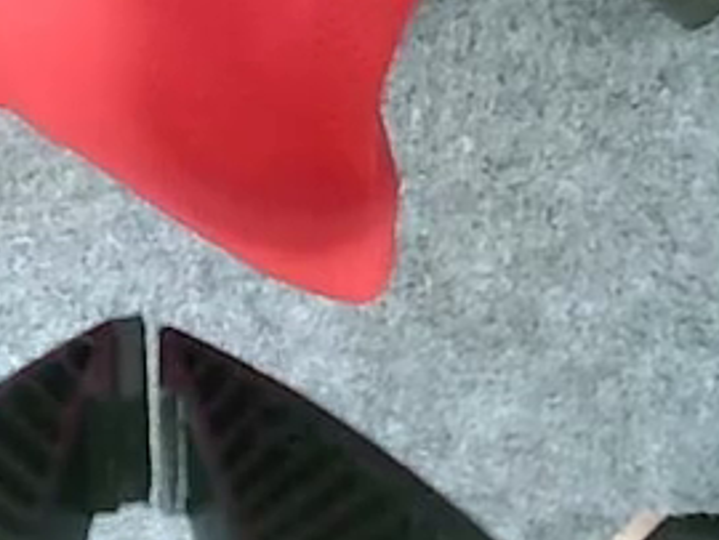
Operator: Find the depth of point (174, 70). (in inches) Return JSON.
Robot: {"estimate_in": 4.8}
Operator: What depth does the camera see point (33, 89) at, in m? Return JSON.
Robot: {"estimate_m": 0.131}
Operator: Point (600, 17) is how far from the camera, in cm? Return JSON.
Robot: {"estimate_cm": 20.1}
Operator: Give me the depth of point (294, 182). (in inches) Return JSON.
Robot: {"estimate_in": 5.0}
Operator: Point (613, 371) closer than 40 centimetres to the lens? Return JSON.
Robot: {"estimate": true}
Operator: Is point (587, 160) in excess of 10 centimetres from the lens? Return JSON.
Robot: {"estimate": true}
